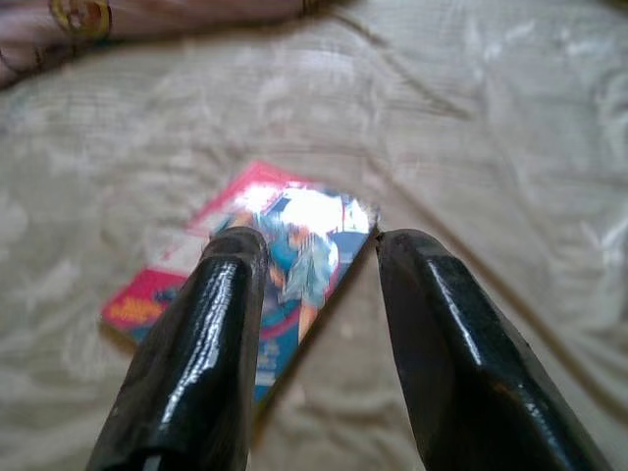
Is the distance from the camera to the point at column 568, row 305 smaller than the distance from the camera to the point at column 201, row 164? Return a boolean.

True

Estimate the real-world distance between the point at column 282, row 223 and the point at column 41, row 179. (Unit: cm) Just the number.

25.1

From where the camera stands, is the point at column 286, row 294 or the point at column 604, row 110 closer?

point at column 286, row 294

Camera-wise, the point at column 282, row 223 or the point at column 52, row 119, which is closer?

point at column 282, row 223

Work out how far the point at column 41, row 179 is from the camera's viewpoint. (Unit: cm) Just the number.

38.6

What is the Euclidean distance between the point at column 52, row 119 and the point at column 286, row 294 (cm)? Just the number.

35.9

